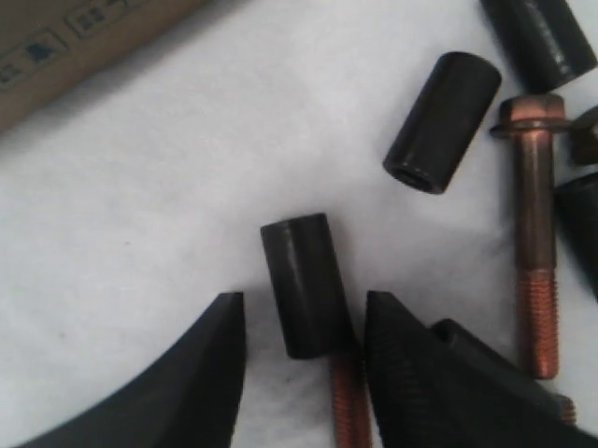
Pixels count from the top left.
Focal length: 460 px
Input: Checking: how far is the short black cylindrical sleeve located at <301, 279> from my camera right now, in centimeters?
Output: I'd estimate 10.6 cm.
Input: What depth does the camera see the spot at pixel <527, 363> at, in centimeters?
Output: 11.6 cm from the camera.
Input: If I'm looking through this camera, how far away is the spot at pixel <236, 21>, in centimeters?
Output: 12.1 cm from the camera.
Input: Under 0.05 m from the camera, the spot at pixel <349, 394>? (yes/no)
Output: no
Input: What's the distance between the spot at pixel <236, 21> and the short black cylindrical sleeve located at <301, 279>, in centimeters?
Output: My estimate is 6.9 cm.
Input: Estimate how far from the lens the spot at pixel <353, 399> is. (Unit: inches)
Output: The depth is 4.4 in.
